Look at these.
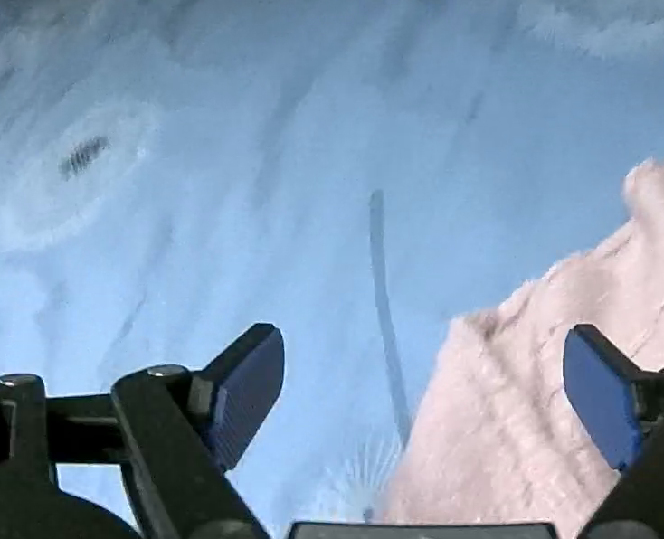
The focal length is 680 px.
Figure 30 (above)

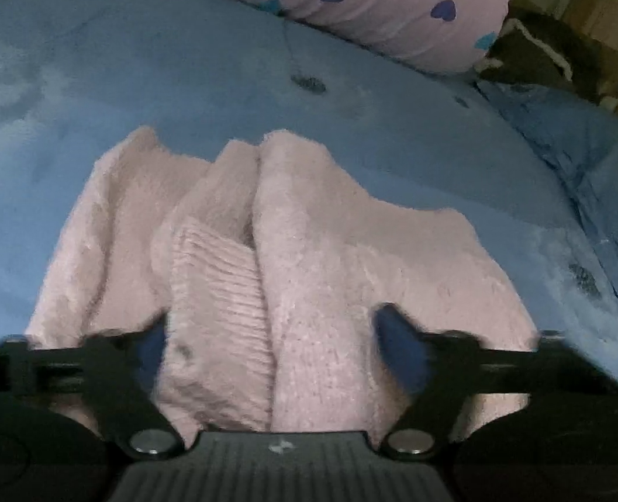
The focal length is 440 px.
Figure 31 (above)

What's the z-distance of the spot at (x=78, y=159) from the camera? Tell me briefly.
Depth: 9.2 inches.
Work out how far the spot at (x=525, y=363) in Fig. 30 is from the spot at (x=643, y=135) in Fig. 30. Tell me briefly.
Best guess: 5.1 inches.
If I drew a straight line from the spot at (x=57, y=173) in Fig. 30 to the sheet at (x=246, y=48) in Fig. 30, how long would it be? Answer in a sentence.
The distance is about 6.3 inches.
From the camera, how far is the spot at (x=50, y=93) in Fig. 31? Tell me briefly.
Approximately 10.5 inches.
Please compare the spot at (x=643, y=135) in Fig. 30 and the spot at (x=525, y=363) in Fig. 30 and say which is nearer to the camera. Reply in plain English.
The spot at (x=525, y=363) in Fig. 30, by the look of it.
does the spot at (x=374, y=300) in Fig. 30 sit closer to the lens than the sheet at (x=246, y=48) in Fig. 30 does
yes
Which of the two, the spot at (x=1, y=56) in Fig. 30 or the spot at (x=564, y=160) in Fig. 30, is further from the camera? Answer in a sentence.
I'd go with the spot at (x=1, y=56) in Fig. 30.
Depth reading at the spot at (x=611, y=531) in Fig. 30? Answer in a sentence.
The depth is 2.4 inches.
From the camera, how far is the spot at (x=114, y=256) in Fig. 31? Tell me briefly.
Close to 6.5 inches.
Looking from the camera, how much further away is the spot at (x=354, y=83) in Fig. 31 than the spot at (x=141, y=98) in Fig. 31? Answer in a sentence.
It's 9.3 inches deeper.
